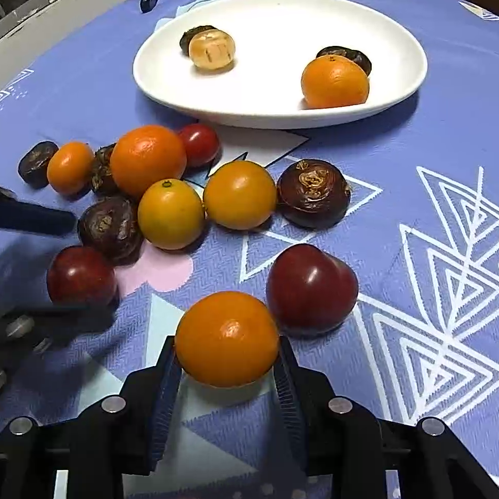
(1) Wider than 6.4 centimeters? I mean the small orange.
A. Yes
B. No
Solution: B
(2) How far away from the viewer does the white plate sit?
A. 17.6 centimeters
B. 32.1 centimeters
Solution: A
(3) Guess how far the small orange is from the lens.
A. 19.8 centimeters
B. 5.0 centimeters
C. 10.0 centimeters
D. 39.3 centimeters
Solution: C
